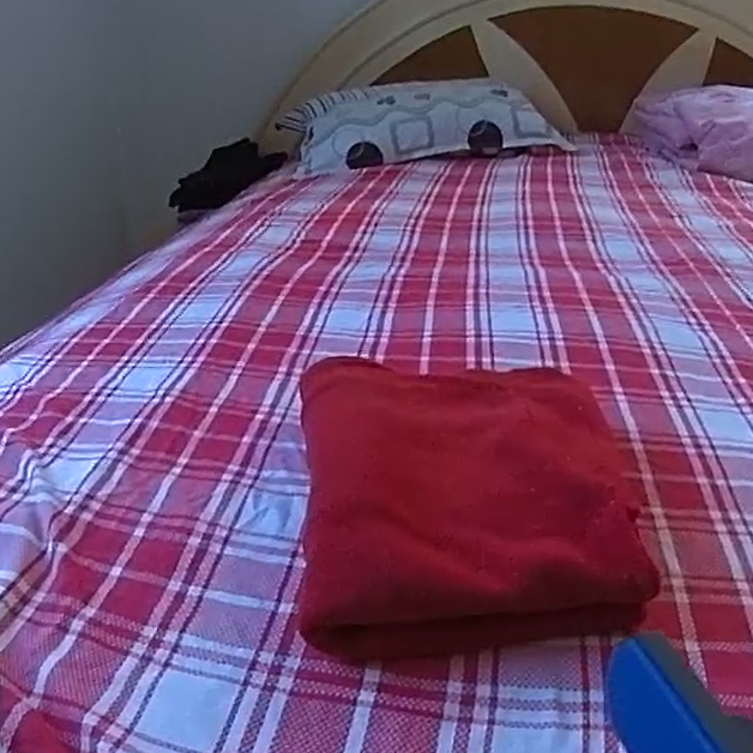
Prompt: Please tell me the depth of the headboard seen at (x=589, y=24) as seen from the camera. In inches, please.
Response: 66.4

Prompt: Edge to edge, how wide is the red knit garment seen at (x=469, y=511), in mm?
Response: 182

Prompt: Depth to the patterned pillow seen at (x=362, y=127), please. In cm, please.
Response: 155.1

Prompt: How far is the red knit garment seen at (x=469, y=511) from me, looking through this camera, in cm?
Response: 40.2

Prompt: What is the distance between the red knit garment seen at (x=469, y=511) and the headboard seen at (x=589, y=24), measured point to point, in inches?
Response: 73.7

